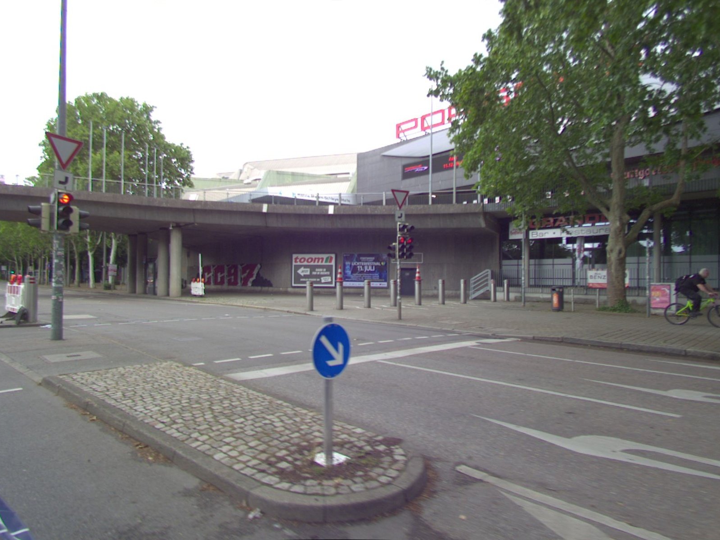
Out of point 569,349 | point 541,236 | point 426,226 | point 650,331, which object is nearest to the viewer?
point 569,349

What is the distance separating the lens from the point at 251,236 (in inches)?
1518

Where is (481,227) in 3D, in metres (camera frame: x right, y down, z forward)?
(7.98, -2.71, 30.00)

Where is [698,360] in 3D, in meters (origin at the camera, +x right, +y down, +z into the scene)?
(6.84, 1.78, 9.43)

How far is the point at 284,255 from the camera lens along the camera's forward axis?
37369 mm

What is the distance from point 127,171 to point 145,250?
1057 centimetres

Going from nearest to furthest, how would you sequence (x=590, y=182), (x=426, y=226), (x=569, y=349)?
1. (x=569, y=349)
2. (x=590, y=182)
3. (x=426, y=226)

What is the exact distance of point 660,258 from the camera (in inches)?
1015

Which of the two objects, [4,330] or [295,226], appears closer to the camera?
[4,330]

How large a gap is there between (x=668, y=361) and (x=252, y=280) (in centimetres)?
3569

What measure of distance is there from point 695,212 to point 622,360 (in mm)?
22321

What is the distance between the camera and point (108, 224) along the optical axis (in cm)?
3306

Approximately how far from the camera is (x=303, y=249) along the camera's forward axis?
36700 mm

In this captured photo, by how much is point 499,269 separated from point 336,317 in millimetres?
19451

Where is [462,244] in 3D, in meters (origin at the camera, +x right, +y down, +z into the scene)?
(7.76, -1.87, 34.35)

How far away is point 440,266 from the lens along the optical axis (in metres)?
34.6

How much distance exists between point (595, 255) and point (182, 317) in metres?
25.4

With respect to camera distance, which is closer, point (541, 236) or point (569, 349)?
point (569, 349)

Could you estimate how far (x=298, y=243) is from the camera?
36.9 meters

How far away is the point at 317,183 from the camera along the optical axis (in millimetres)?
66347

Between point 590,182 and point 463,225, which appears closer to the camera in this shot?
point 590,182

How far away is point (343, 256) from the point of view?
3587cm

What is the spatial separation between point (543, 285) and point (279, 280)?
20.7 meters
